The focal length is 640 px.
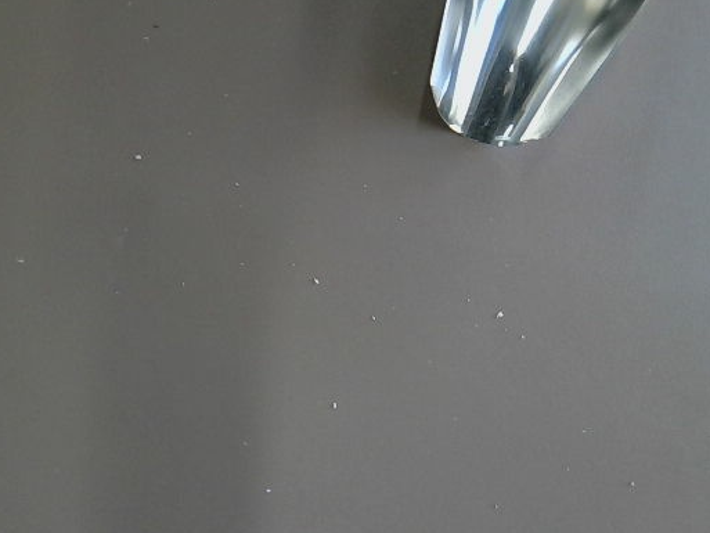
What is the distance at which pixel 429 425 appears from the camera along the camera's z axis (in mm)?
360

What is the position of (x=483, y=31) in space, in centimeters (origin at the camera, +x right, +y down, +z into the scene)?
(6.6, -12.0, 32.5)

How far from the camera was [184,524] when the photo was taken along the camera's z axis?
359 mm

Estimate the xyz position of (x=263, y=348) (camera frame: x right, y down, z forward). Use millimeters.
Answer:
(-50, 45, 354)

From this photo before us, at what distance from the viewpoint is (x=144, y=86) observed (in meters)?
0.342

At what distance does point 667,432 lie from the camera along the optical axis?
365 millimetres

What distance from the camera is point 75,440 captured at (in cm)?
35.4

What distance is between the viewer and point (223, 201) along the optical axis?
347mm

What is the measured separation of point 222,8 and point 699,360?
0.327 m

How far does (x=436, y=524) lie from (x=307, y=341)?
0.126 m

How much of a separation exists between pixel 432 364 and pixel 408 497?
0.249ft

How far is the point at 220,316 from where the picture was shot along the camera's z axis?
1.154 feet

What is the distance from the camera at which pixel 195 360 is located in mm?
353

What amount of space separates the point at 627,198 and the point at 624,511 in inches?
6.91

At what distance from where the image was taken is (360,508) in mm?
362

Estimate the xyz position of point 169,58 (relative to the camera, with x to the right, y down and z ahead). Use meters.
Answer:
(-0.100, -0.112, 0.341)

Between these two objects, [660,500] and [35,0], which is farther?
[660,500]

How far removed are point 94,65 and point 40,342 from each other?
15.4 cm

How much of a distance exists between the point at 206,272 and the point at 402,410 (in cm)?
13.2
